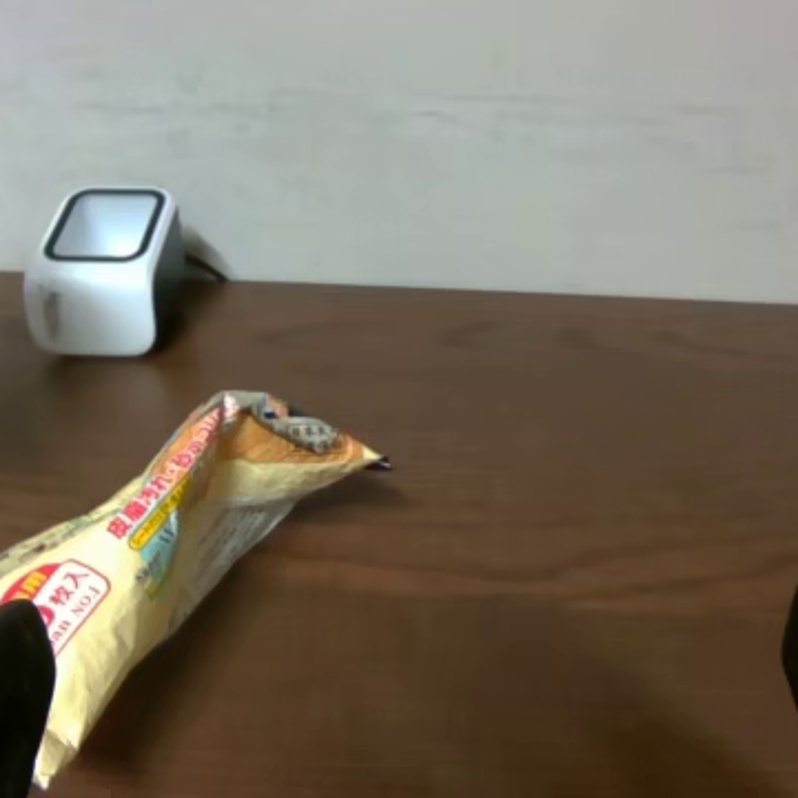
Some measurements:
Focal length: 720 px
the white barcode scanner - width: 4.0 inches
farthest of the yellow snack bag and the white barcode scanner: the white barcode scanner
